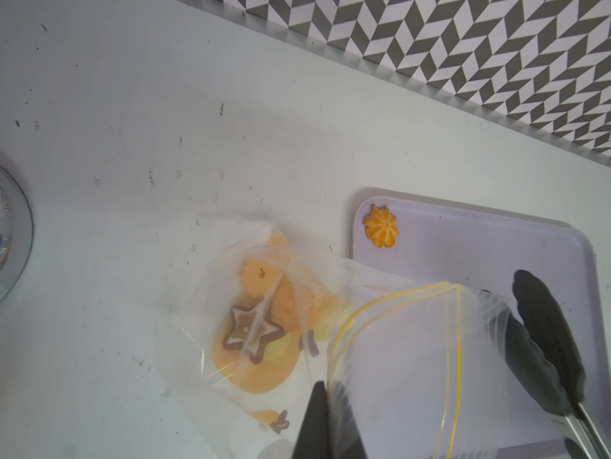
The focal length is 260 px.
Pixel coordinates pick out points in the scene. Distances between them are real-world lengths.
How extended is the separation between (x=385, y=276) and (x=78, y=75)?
1.188 ft

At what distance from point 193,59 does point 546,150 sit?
0.54 meters

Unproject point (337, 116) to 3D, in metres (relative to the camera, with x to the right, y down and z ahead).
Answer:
(0.041, -0.132, 0.328)

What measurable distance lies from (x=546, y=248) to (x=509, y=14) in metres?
0.29

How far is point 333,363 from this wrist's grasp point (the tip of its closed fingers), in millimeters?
17

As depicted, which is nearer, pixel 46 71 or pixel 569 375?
pixel 569 375

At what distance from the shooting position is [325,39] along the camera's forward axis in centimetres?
34.3

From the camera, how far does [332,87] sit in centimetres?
33.9

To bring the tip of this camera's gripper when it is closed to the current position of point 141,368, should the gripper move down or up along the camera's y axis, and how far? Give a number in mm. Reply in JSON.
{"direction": "down", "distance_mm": 56}

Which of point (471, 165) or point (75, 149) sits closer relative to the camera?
point (75, 149)

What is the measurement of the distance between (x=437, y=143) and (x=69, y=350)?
0.46 meters

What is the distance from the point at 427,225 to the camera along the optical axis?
324mm

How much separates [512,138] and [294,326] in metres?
0.44

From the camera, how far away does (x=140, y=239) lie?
240 millimetres

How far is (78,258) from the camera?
8.85 inches

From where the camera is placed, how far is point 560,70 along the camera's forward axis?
1.108 ft

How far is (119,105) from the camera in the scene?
0.864ft

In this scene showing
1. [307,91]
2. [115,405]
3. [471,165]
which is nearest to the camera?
[115,405]

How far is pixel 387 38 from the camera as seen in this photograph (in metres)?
0.33

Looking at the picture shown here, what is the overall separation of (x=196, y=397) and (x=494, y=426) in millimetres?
334

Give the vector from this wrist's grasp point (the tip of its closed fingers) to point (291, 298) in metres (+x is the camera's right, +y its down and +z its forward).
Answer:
(-0.017, 0.010, 0.159)

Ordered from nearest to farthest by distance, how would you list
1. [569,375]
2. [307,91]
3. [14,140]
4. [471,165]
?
[569,375], [14,140], [307,91], [471,165]

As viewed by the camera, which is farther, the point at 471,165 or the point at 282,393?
the point at 471,165

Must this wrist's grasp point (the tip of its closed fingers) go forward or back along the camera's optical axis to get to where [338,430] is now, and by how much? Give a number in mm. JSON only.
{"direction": "back", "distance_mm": 26}

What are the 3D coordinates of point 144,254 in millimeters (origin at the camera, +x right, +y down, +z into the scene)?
(-147, 23, 238)

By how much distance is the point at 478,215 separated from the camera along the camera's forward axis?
34.9 cm

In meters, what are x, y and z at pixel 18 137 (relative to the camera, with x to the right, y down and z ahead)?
(-0.249, -0.074, 0.235)
